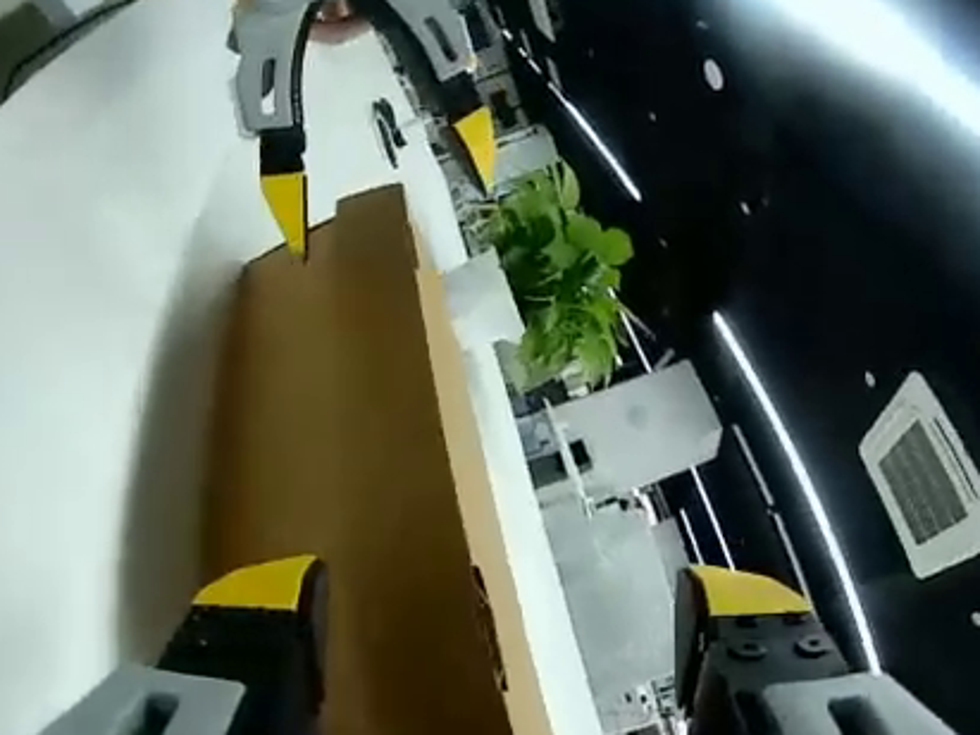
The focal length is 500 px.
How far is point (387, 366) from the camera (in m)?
0.198
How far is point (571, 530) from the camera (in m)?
1.151
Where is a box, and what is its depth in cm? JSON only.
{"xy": [346, 454], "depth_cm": 18.0}
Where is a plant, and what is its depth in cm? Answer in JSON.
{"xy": [559, 258], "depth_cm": 73.5}
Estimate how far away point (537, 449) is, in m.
4.189
